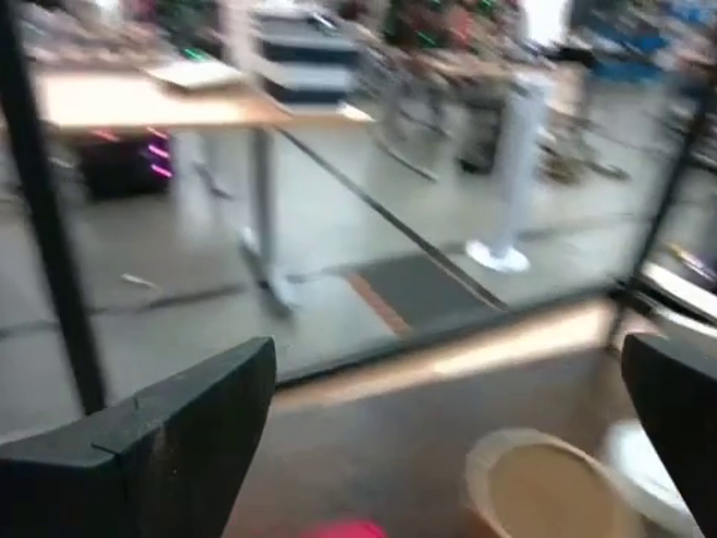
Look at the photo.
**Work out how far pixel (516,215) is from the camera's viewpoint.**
roughly 95.0 in

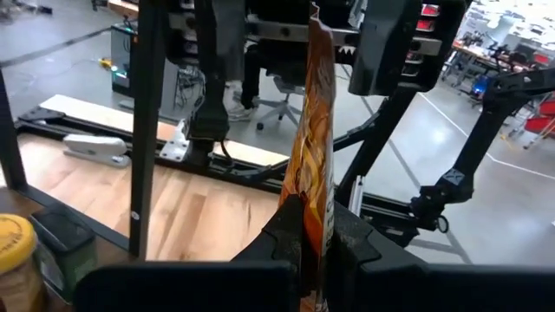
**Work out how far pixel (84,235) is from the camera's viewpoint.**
roughly 9.7 in

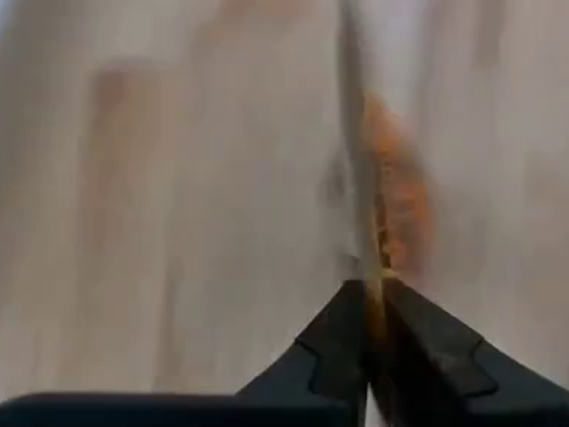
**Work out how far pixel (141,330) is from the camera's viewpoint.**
roughly 7.8 in

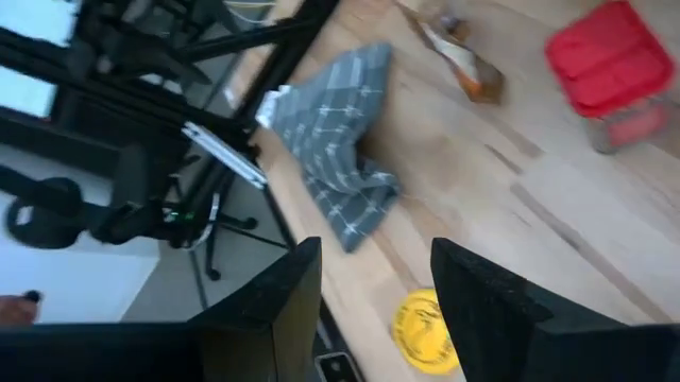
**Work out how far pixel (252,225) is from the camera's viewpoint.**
roughly 73.0 in

